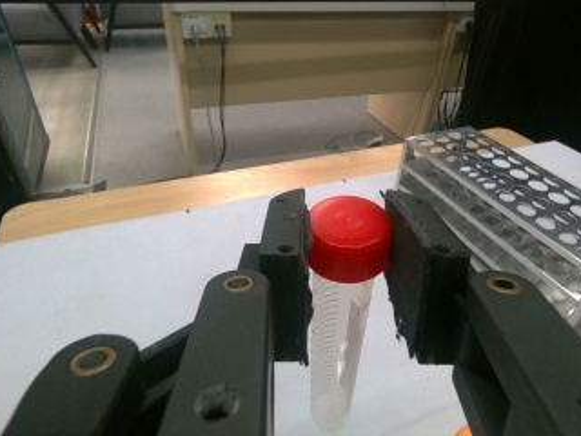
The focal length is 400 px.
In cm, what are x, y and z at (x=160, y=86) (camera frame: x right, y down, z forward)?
(-91.4, -93.2, 281.7)

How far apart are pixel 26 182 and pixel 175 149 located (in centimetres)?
79.0

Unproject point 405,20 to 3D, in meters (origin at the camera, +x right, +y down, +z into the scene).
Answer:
(0.483, -0.822, 1.619)

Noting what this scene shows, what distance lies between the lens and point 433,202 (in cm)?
43.8

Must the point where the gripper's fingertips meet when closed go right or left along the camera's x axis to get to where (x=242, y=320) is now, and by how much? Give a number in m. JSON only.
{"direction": "left", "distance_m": 0.022}

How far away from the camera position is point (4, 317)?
32.5 cm

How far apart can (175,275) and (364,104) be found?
97.04 inches

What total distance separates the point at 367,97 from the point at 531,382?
2.67 meters

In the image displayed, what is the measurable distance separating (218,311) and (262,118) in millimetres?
2401

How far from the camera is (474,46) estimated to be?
1.41m

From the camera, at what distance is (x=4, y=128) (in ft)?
4.08

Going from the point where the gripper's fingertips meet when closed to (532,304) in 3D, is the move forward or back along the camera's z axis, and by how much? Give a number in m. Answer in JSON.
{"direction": "back", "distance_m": 0.046}

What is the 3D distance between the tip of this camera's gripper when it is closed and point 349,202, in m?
0.007

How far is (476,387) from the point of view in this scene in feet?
0.23

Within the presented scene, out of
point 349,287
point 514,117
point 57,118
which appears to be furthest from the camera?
point 57,118

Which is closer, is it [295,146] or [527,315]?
[527,315]

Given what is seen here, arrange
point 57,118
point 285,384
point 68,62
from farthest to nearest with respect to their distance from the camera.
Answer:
point 68,62 > point 57,118 > point 285,384

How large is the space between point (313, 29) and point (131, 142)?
3.743ft

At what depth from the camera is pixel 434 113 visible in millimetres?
1867

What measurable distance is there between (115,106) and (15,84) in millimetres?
994

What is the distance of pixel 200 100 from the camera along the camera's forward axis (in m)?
1.57

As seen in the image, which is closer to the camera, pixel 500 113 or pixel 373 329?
pixel 373 329

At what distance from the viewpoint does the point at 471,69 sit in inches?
57.08

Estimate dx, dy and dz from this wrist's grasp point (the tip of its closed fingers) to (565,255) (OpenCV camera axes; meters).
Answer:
(0.203, 0.027, 0.189)

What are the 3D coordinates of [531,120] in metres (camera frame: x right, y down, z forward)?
(0.861, -0.347, 1.369)

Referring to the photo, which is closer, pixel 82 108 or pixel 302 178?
pixel 302 178

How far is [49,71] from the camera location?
2995 millimetres
